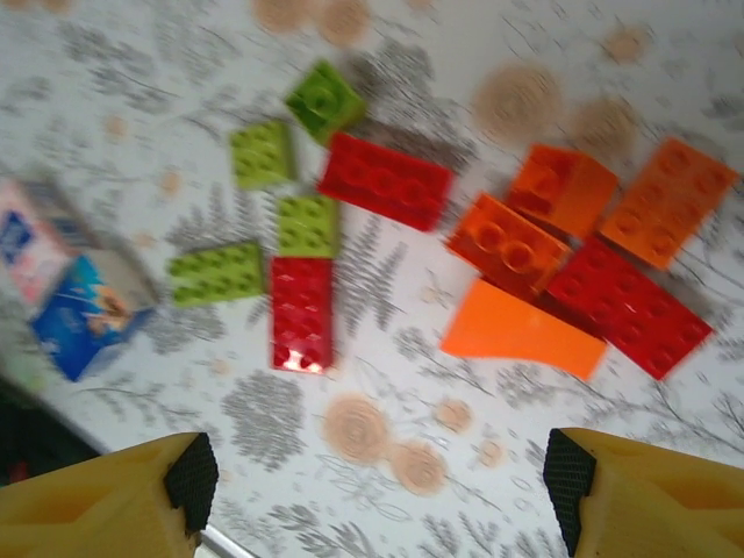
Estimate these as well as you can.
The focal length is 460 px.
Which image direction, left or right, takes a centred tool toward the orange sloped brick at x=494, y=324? right
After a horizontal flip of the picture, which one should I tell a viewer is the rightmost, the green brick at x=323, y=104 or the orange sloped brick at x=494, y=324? the green brick
